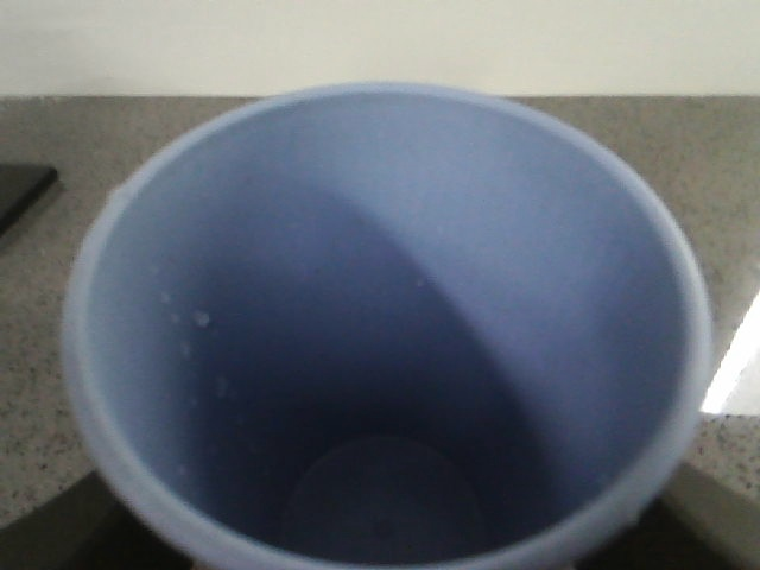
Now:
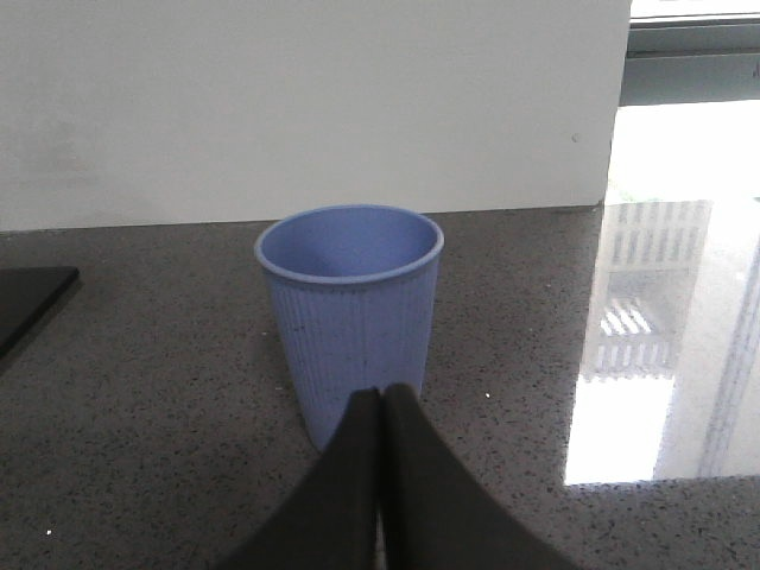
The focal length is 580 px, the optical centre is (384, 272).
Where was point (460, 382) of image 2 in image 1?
hidden
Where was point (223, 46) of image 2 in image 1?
out of view
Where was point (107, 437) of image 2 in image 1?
[5, 502]
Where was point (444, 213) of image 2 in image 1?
[583, 98]
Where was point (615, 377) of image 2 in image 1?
out of view
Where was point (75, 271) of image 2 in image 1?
[52, 172]
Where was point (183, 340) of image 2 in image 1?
hidden
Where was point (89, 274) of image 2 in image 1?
[74, 175]
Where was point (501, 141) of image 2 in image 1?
out of view
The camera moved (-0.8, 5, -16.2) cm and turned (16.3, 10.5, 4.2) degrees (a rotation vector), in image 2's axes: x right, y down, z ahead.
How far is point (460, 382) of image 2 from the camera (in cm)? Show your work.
Match in image 1: hidden, so can't triangulate
Depth by eye ≈ 33.0 cm
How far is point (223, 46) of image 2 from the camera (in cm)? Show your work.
Match in image 1: out of view, so can't triangulate
Depth by eye ≈ 47.6 cm
